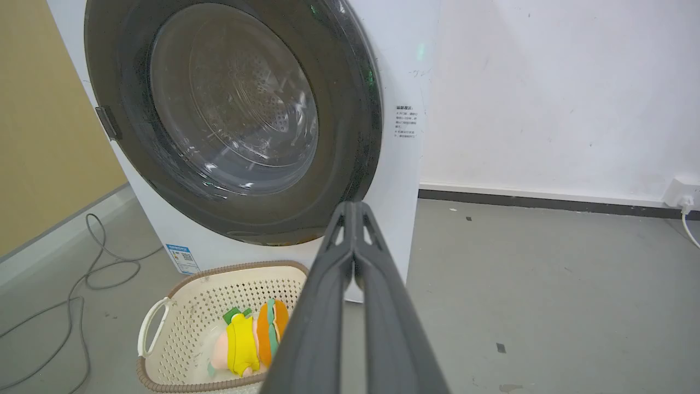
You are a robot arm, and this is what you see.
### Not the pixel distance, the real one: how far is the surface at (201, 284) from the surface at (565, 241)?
102.4 centimeters or so.

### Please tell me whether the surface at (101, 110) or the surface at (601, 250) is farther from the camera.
My answer is the surface at (601, 250).

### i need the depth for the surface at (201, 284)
I'd say 57.1 centimeters.

